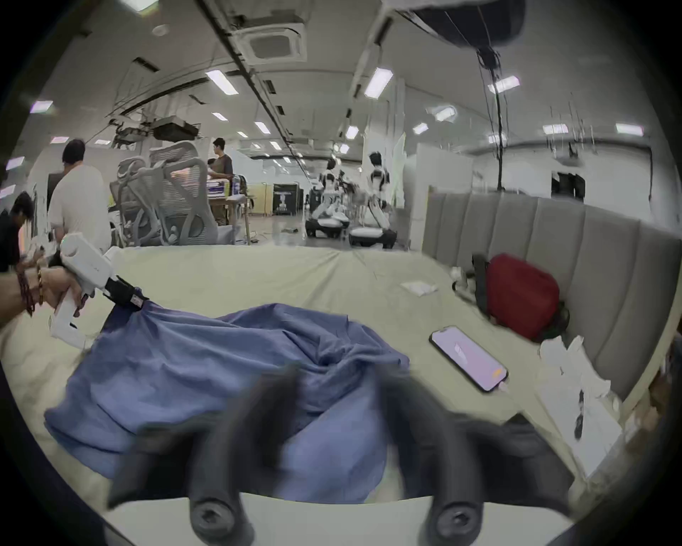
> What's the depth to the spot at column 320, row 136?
614 centimeters, roughly.
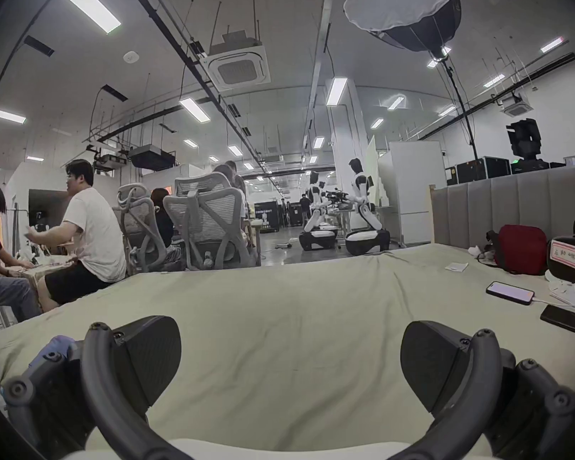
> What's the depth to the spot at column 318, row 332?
42 centimeters, roughly.
